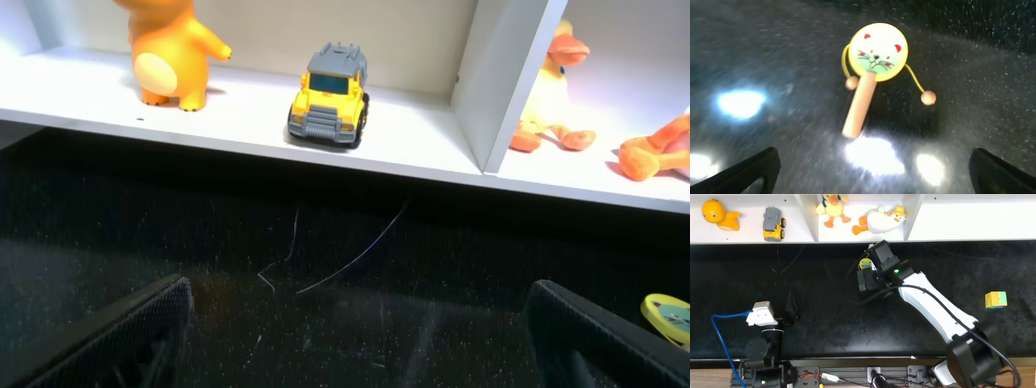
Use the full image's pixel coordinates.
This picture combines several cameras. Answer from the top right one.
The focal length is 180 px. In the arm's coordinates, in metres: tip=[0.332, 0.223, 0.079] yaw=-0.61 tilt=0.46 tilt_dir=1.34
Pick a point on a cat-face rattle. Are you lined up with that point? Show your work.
Cat-face rattle: pixel (873, 59)
Going straight down, the gripper lands at: (875, 132)
Offset right in the picture ~ -0.002 m
Offset up in the picture ~ 0.063 m
Picture right, in the arm's axes = (cos(yaw), sin(yaw)) = (cos(-0.61), sin(-0.61)) = (0.820, -0.573)
Picture up, in the arm's axes = (-sin(yaw), cos(yaw)) = (0.573, 0.820)
Move = offset right * picture right + offset up * picture up = -0.002 * (0.820, -0.573) + 0.063 * (0.573, 0.820) = (0.034, 0.053) m
Goal = tip + move = (0.332, 0.223) + (0.034, 0.053) = (0.366, 0.276) m
Distance to move = sqrt(0.034**2 + 0.053**2) = 0.063 m
Lined up (within 0.02 m)? 0.063 >= 0.02, so no
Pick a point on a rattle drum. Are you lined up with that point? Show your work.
Rattle drum: pixel (871, 75)
Going straight down, the gripper lands at: (875, 132)
Offset right in the picture ~ -0.003 m
Offset up in the picture ~ 0.050 m
Picture right, in the arm's axes = (cos(yaw), sin(yaw)) = (cos(-0.61), sin(-0.61)) = (0.820, -0.573)
Picture up, in the arm's axes = (-sin(yaw), cos(yaw)) = (0.573, 0.820)
Move = offset right * picture right + offset up * picture up = -0.003 * (0.820, -0.573) + 0.050 * (0.573, 0.820) = (0.026, 0.043) m
Goal = tip + move = (0.332, 0.223) + (0.026, 0.043) = (0.358, 0.266) m
Distance to move = sqrt(0.026**2 + 0.043**2) = 0.050 m
Lined up (within 0.02 m)? 0.050 >= 0.02, so no
